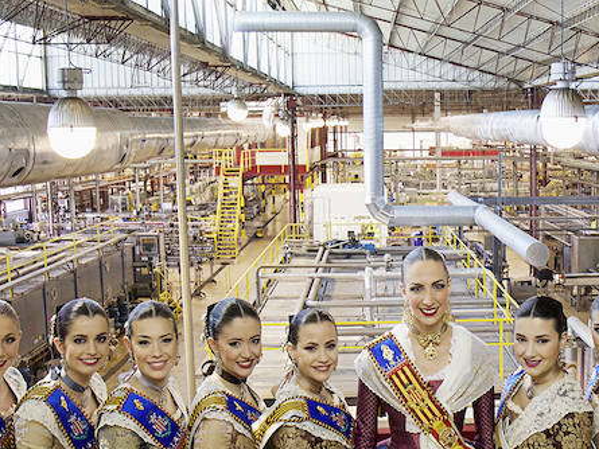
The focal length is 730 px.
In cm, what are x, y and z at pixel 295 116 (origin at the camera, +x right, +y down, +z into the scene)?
(-6, -315, 2146)

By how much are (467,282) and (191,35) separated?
4.70 metres

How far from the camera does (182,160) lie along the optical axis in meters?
4.82

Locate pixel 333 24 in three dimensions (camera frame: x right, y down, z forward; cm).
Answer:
(38, -217, 796)

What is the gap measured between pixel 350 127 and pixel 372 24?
3194 cm

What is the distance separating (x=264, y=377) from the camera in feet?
23.6

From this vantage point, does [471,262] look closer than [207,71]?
Yes

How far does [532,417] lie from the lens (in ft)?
7.58

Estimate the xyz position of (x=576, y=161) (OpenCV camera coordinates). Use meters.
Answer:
(7.37, -1.67, 18.52)

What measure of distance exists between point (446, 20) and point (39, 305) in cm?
940

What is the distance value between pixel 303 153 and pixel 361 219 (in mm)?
7929

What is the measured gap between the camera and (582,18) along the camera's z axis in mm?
13222

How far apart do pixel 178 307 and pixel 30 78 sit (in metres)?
9.67

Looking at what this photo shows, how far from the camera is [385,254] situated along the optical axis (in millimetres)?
10629

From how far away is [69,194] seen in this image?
72.0ft

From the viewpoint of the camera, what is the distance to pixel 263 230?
2669 centimetres

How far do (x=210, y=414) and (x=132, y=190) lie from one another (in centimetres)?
2431

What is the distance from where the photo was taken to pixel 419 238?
12789 mm

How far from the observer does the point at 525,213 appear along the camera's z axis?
20033 millimetres

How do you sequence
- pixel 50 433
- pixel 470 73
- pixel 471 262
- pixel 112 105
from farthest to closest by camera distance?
1. pixel 112 105
2. pixel 470 73
3. pixel 471 262
4. pixel 50 433

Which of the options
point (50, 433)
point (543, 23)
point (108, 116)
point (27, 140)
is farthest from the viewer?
point (543, 23)

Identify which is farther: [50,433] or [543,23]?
[543,23]

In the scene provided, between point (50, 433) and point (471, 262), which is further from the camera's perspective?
point (471, 262)
